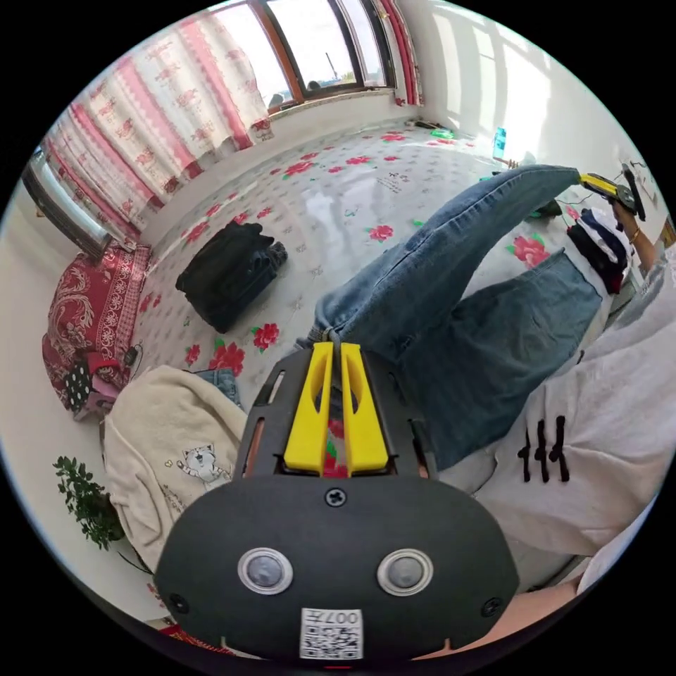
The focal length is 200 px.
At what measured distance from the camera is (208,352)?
21.86 inches

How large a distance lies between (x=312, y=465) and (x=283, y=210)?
95.3 centimetres

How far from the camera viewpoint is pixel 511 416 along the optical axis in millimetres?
291

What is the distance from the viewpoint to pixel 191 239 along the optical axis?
0.91 metres

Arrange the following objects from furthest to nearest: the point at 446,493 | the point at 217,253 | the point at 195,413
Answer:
the point at 217,253 > the point at 195,413 > the point at 446,493

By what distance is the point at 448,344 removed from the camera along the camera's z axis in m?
0.37

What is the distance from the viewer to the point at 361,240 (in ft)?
1.85

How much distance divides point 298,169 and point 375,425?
1.39 meters

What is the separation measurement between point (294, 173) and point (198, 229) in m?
0.68

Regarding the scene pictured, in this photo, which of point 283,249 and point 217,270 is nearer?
point 217,270

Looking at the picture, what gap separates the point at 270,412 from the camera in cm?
7.6

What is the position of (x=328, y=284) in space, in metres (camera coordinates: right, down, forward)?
(-0.031, -0.164, 0.531)

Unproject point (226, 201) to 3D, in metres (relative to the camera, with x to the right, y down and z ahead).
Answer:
(-0.750, -0.942, 0.980)

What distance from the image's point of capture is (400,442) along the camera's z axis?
67mm

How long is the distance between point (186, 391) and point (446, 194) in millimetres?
1079

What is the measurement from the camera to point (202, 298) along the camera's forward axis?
430mm

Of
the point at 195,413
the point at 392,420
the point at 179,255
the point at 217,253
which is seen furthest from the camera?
the point at 179,255

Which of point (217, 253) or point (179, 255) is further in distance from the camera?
point (179, 255)

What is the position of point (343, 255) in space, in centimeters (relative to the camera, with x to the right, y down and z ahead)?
(1.3, -26.1, 55.7)

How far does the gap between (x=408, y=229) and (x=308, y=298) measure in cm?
38.3

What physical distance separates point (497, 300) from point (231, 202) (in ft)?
4.71

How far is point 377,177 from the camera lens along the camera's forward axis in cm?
70.4
